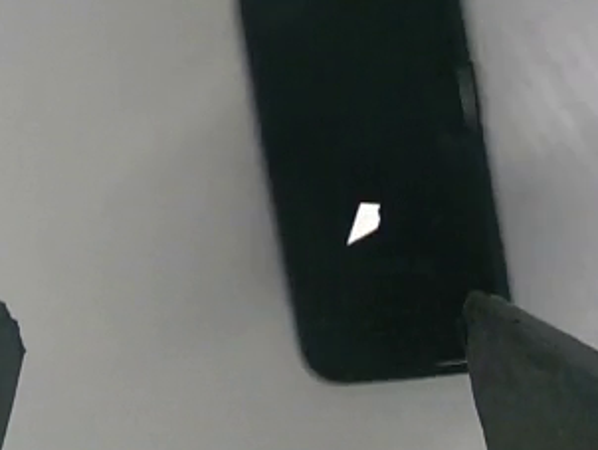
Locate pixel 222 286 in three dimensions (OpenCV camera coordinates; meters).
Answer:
(-0.029, 0.023, 0.288)

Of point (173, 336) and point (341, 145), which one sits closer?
point (341, 145)

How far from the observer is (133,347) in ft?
0.983

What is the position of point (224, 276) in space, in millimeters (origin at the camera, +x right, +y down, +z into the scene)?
(-28, 19, 288)

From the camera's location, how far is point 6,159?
0.300m

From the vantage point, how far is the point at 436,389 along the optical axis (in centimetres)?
27.7

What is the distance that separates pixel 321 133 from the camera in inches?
10.58

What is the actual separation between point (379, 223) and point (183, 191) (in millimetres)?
74

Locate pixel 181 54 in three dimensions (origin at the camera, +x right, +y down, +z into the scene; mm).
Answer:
(-43, -62, 280)

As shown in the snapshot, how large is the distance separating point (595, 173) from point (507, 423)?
15.1 cm

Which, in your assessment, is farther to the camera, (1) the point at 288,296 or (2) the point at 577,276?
(1) the point at 288,296

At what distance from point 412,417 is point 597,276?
0.262 feet

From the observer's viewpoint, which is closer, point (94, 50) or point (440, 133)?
point (440, 133)

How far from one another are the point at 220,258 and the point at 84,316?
6.3 cm

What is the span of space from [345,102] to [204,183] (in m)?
0.060

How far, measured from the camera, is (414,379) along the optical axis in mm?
278

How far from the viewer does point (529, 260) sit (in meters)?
0.265

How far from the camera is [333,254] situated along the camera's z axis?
273 millimetres

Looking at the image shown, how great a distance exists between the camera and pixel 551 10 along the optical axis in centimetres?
25.3

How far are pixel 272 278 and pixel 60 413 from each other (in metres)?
0.108

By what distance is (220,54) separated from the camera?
277 millimetres
